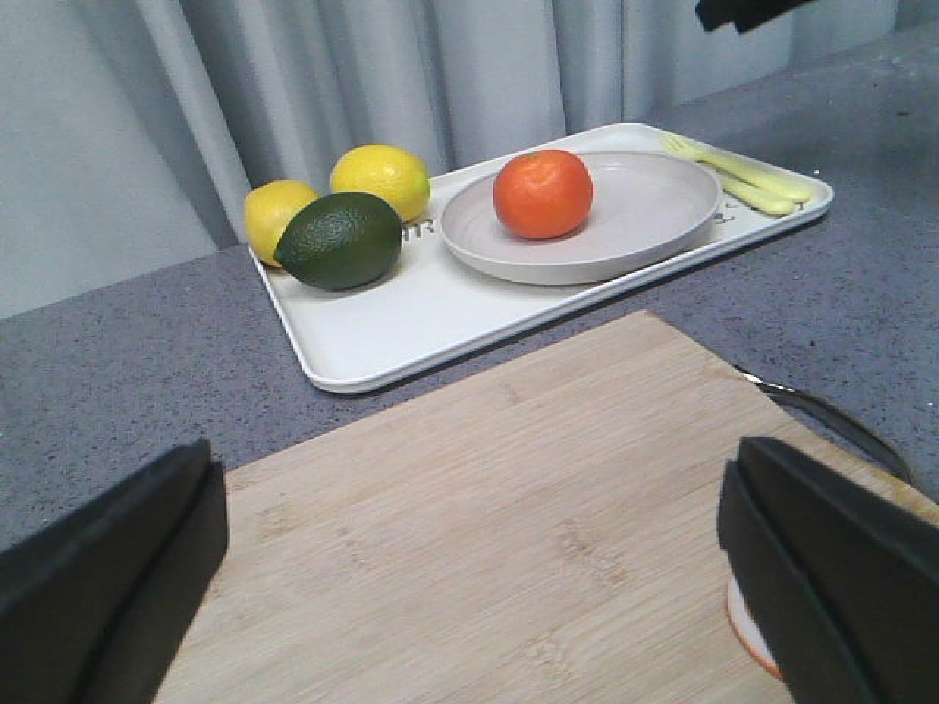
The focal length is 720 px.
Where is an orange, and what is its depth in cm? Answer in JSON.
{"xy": [543, 191], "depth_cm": 48.4}
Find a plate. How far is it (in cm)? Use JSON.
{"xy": [656, 201], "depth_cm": 54.6}
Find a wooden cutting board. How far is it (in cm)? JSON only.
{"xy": [501, 539], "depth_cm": 27.7}
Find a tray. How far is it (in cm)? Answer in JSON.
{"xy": [367, 338], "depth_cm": 44.4}
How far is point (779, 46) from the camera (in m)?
0.801
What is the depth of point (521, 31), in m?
0.656
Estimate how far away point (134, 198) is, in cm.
56.8
